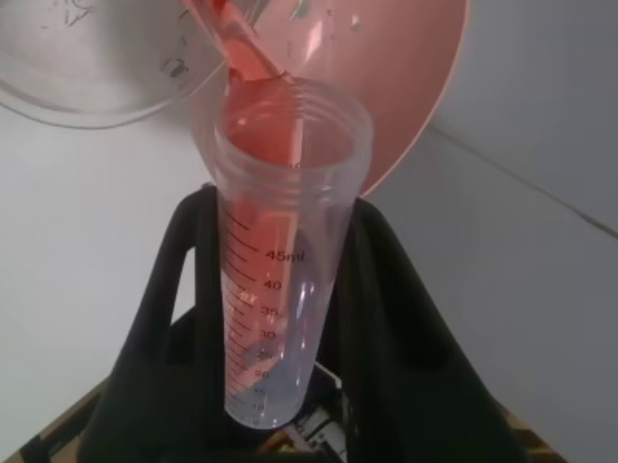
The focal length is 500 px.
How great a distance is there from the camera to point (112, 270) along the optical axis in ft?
0.969

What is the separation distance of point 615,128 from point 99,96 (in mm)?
285

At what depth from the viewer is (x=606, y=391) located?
0.446m

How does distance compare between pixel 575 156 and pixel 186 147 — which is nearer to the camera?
pixel 186 147

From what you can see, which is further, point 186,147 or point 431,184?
point 431,184

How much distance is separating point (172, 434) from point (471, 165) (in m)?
0.408

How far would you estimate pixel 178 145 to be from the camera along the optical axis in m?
0.273

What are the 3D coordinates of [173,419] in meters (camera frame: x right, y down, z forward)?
(-0.020, 0.027, 0.070)

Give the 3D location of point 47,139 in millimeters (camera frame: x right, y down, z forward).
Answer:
(-120, -42, 215)

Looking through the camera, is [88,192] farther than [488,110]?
No

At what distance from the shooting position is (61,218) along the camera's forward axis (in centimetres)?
24.6

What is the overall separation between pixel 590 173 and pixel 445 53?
0.479 feet

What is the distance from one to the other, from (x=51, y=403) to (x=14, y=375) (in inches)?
2.05

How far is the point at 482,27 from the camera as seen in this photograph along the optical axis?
332 mm

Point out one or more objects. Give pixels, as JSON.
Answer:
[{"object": "red tube", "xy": [277, 243]}]

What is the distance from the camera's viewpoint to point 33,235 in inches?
9.44

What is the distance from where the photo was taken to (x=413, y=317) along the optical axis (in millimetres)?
92

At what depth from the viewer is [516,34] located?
12.47 inches
